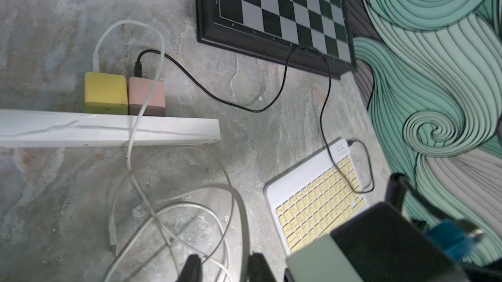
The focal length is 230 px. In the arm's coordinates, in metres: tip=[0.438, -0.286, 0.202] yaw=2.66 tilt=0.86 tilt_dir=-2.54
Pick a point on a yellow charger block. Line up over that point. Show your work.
Yellow charger block: at (105, 87)
Spot straight below the gripper: (142, 225)
Gap right in the picture: about -0.055 m
Gap up in the picture: about 0.135 m
Picture right, in the arm's axes = (cos(yaw), sin(yaw)) = (cos(2.66), sin(2.66)) = (-0.886, 0.463)
Picture up, in the arm's axes = (-sin(yaw), cos(yaw)) = (-0.463, -0.886)
Move = gap right * picture right + gap up * picture up = -0.055 * (-0.886, 0.463) + 0.135 * (-0.463, -0.886) = (-0.014, -0.145) m
Goal = tip + move = (0.438, -0.286) + (-0.014, -0.145) = (0.424, -0.431) m
Length of the move = sqrt((-0.014)^2 + (-0.145)^2) = 0.146 m
Lined up before moving (within 0.02 m)? 0.146 >= 0.02, so no
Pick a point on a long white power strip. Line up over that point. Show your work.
Long white power strip: at (4, 127)
Spot straight below the gripper: (142, 225)
Gap right in the picture: about -0.121 m
Gap up in the picture: about 0.079 m
Picture right, in the arm's axes = (cos(yaw), sin(yaw)) = (cos(2.66), sin(2.66)) = (-0.886, 0.463)
Picture up, in the arm's axes = (-sin(yaw), cos(yaw)) = (-0.463, -0.886)
Move = gap right * picture right + gap up * picture up = -0.121 * (-0.886, 0.463) + 0.079 * (-0.463, -0.886) = (0.071, -0.126) m
Goal = tip + move = (0.438, -0.286) + (0.071, -0.126) = (0.509, -0.412) m
Length of the move = sqrt(0.071^2 + (-0.126)^2) = 0.145 m
Lined up before moving (within 0.02 m)? 0.145 >= 0.02, so no
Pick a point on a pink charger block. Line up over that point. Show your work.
Pink charger block: at (139, 87)
Spot straight below the gripper: (142, 225)
Gap right in the picture: about -0.021 m
Gap up in the picture: about 0.144 m
Picture right, in the arm's axes = (cos(yaw), sin(yaw)) = (cos(2.66), sin(2.66)) = (-0.886, 0.463)
Picture up, in the arm's axes = (-sin(yaw), cos(yaw)) = (-0.463, -0.886)
Move = gap right * picture right + gap up * picture up = -0.021 * (-0.886, 0.463) + 0.144 * (-0.463, -0.886) = (-0.048, -0.137) m
Goal = tip + move = (0.438, -0.286) + (-0.048, -0.137) = (0.390, -0.423) m
Length of the move = sqrt((-0.048)^2 + (-0.137)^2) = 0.145 m
Lined up before moving (within 0.02 m)? 0.145 >= 0.02, so no
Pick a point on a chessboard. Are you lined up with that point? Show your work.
Chessboard: at (266, 9)
Spot straight below the gripper: (142, 225)
Gap right in the picture: about 0.161 m
Gap up in the picture: about 0.312 m
Picture right, in the arm's axes = (cos(yaw), sin(yaw)) = (cos(2.66), sin(2.66)) = (-0.886, 0.463)
Picture up, in the arm's axes = (-sin(yaw), cos(yaw)) = (-0.463, -0.886)
Move = gap right * picture right + gap up * picture up = 0.161 * (-0.886, 0.463) + 0.312 * (-0.463, -0.886) = (-0.287, -0.202) m
Goal = tip + move = (0.438, -0.286) + (-0.287, -0.202) = (0.151, -0.488) m
Length of the move = sqrt((-0.287)^2 + (-0.202)^2) = 0.351 m
Lined up (within 0.02 m)? 0.351 >= 0.02, so no
